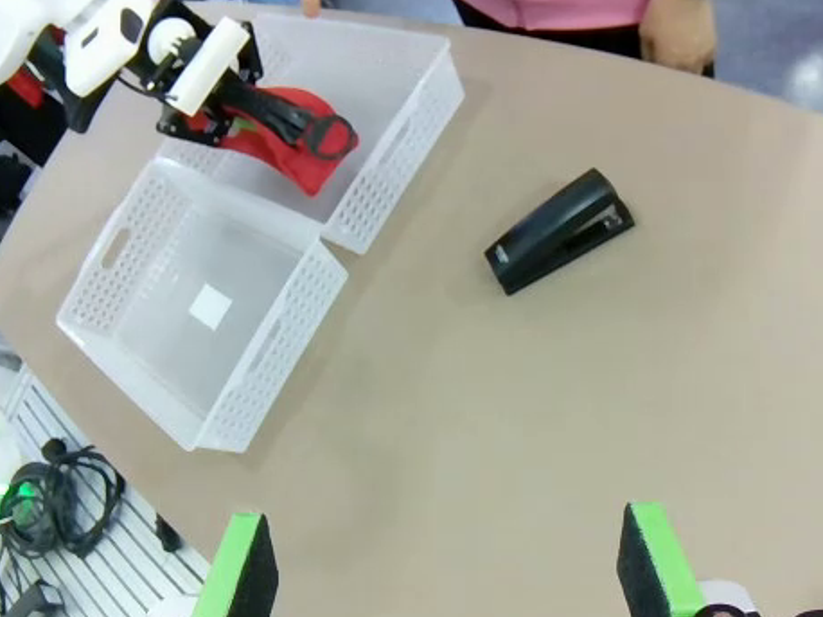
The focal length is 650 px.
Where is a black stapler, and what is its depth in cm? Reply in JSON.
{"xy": [586, 213], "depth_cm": 47.1}
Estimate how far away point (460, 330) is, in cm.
53.3
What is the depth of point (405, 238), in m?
0.586
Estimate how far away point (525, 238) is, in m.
0.489
